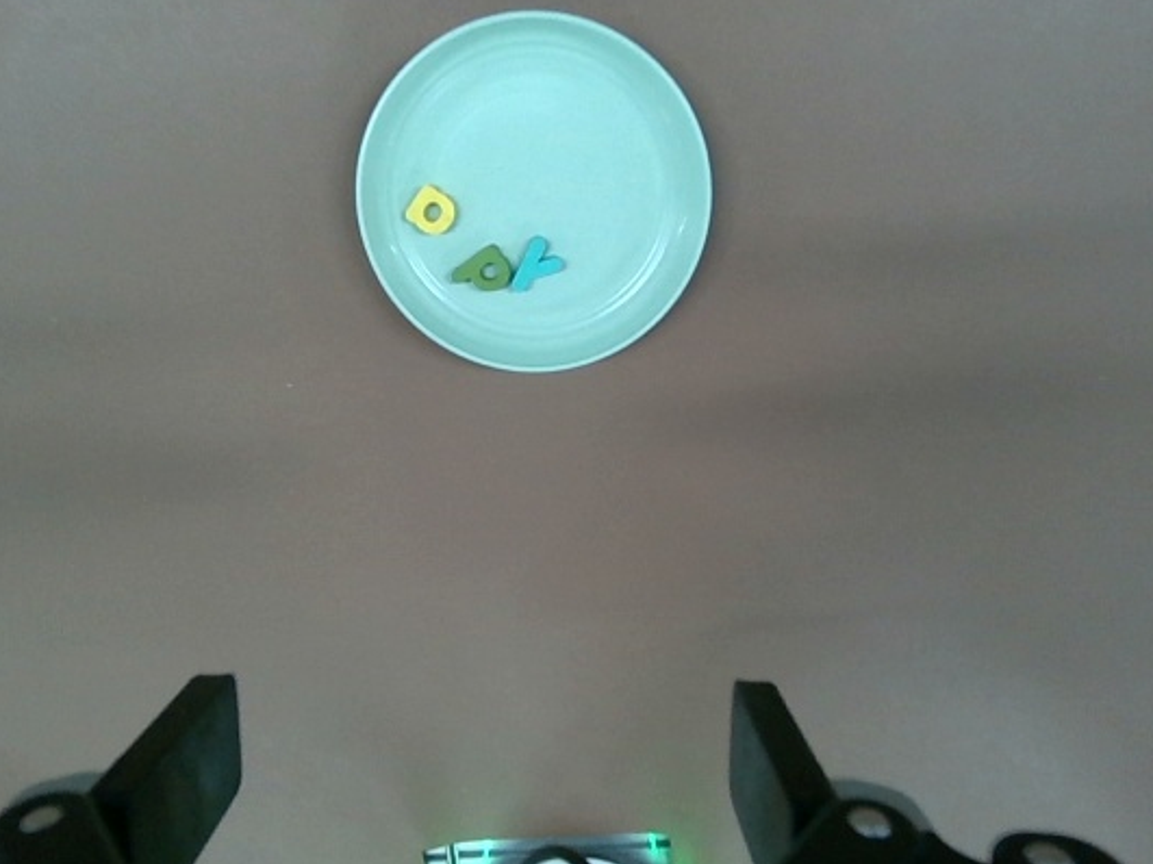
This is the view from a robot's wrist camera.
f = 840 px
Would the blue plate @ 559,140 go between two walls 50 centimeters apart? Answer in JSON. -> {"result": true}
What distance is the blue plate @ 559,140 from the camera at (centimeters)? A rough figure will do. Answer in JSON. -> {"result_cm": 47}
